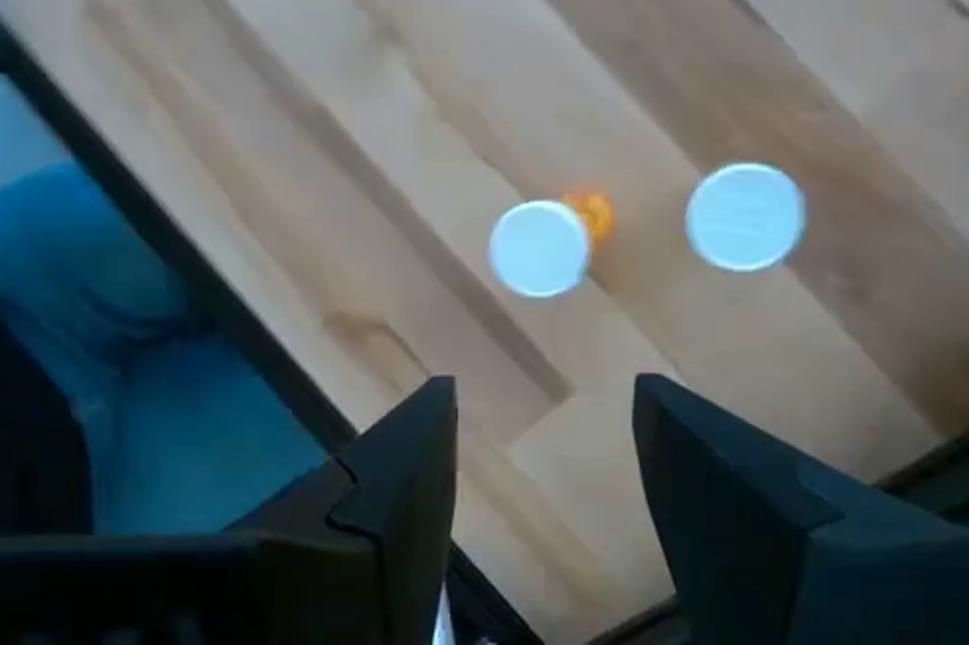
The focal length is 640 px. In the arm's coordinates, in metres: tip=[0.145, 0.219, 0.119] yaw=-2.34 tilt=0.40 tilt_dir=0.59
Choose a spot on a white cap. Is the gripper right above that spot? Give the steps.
White cap: pixel (541, 239)
Going straight down, the gripper lands at: (665, 249)
Offset right in the image ≈ -0.025 m
Offset up in the image ≈ 0.014 m
Image right, in the arm's axes = (cos(yaw), sin(yaw)) = (cos(-2.34), sin(-2.34)) = (-0.696, -0.718)
Image up, in the arm's axes = (-sin(yaw), cos(yaw)) = (0.718, -0.696)
Move = offset right × image right + offset up × image up = -0.025 × (-0.696, -0.718) + 0.014 × (0.718, -0.696) = (0.027, 0.008) m
Goal = tip + move = (0.145, 0.219) + (0.027, 0.008) = (0.172, 0.227) m
Length of the move = √(0.027² + 0.008²) = 0.028 m
Lined up (within 0.02 m)? 0.028 ≥ 0.02, so no
